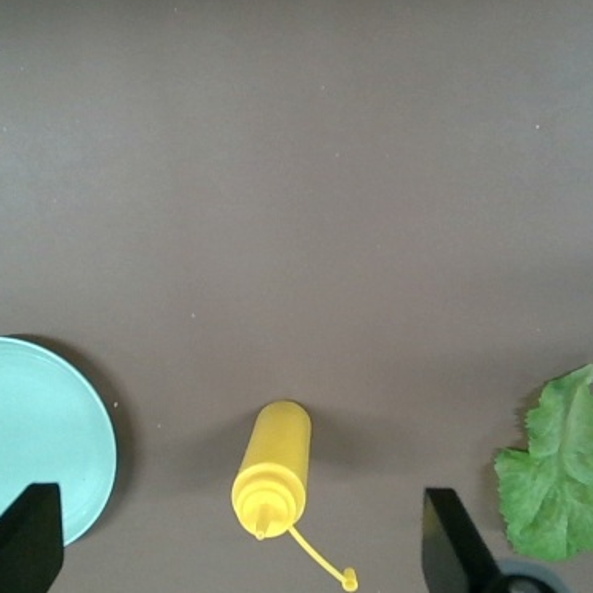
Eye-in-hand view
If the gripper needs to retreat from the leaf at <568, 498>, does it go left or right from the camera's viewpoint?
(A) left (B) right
(A)
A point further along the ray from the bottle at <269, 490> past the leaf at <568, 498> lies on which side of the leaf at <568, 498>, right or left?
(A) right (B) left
(A)
